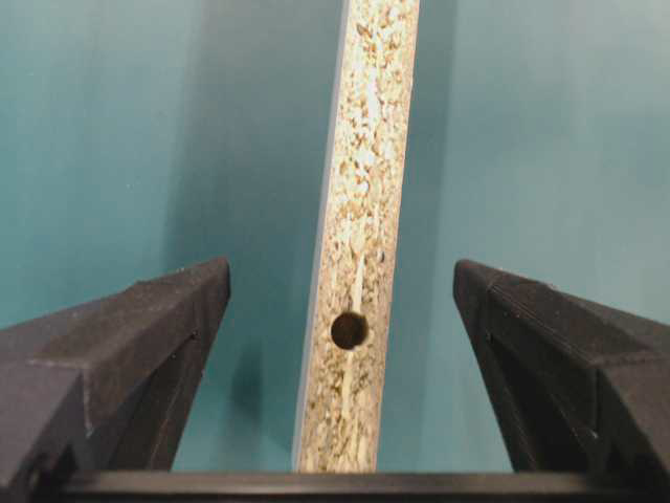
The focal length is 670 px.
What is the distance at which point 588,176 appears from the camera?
0.200 metres

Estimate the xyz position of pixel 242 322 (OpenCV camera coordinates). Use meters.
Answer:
(-0.023, 0.021, 0.189)

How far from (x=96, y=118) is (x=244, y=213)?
5.0 centimetres

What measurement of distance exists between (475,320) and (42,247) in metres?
0.121

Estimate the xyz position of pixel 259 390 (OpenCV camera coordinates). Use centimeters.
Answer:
(-1.8, 4.0, 18.7)

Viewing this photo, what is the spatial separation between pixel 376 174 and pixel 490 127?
7.1 cm

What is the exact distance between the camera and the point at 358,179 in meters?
0.143

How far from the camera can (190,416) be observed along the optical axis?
0.185 m

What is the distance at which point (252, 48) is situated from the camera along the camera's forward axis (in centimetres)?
19.7

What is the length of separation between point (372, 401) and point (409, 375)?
5.7cm

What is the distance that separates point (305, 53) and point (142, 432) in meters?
0.123

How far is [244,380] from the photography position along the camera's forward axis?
0.614ft

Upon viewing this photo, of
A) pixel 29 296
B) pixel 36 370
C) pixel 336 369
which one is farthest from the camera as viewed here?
pixel 29 296

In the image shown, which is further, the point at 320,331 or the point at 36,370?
the point at 320,331

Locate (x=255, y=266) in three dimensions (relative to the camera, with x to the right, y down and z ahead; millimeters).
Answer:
(-19, 6, 191)

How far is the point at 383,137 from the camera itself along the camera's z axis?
0.473ft

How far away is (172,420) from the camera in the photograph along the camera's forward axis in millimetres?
126

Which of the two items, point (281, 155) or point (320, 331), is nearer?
point (320, 331)

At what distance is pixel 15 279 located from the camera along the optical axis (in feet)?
0.608

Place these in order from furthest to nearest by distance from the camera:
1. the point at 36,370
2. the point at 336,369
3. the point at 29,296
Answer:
the point at 29,296, the point at 336,369, the point at 36,370

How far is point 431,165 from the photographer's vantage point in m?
0.197

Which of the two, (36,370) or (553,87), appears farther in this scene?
(553,87)

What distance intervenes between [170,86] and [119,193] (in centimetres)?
3.4
